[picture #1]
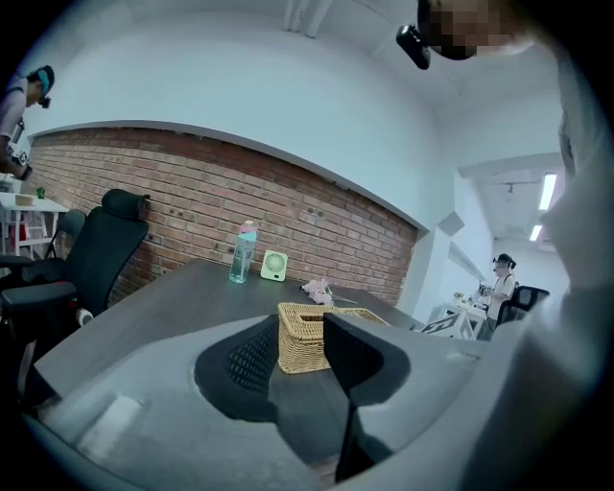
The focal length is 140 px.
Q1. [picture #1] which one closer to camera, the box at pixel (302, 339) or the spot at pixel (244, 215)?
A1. The box at pixel (302, 339)

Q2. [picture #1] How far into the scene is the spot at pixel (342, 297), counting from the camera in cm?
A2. 79.0 cm

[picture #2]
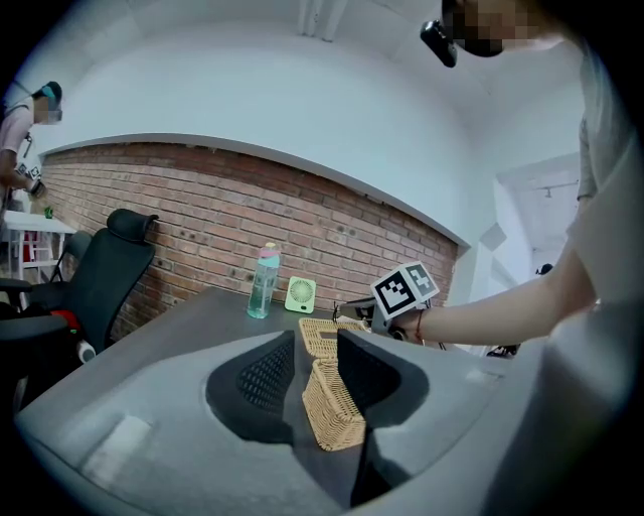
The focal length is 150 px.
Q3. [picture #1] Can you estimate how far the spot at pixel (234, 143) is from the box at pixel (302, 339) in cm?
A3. 93.4 cm

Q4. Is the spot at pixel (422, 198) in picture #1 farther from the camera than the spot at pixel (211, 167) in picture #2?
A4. Yep

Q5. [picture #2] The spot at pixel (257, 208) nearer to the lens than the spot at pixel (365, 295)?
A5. Yep

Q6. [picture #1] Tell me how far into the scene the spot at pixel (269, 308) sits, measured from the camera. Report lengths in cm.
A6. 46.8 cm

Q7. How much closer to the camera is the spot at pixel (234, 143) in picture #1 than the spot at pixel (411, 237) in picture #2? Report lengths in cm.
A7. 28.1 cm

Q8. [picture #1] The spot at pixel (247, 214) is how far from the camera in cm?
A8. 78.0 cm

